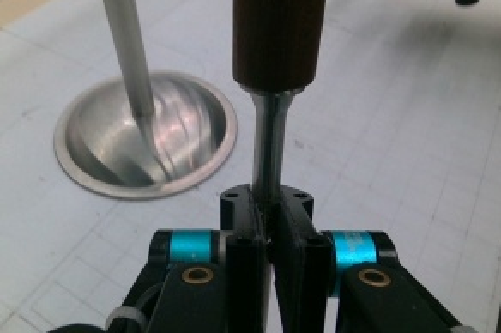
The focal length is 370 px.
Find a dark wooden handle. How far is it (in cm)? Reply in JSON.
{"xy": [278, 18], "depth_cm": 8.1}
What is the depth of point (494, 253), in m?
0.25
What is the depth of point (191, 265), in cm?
7.3
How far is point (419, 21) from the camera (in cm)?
41.9
